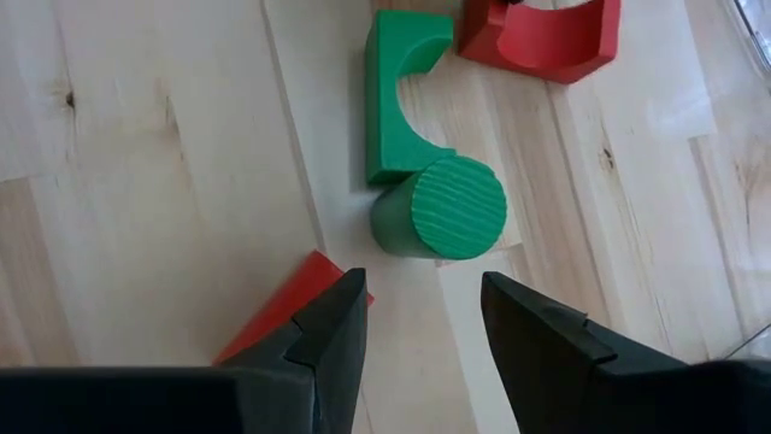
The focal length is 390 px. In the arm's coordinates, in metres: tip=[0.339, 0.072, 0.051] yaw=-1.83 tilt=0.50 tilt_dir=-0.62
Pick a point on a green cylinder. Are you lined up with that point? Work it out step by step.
Green cylinder: at (440, 215)
Spot straight below the gripper: (393, 276)
Offset right in the image ≈ 0.002 m
Offset up in the image ≈ 0.019 m
Image right, in the arm's axes = (cos(yaw), sin(yaw)) = (cos(-1.83), sin(-1.83)) = (-0.256, -0.967)
Image up, in the arm's axes = (-sin(yaw), cos(yaw)) = (0.967, -0.256)
Move = offset right * image right + offset up * image up = 0.002 * (-0.256, -0.967) + 0.019 * (0.967, -0.256) = (0.018, -0.007) m
Goal = tip + move = (0.339, 0.072) + (0.018, -0.007) = (0.357, 0.065) m
Length of the move = sqrt(0.018^2 + (-0.007)^2) = 0.019 m
Lined up (within 0.02 m)? 0.019 < 0.02, so yes
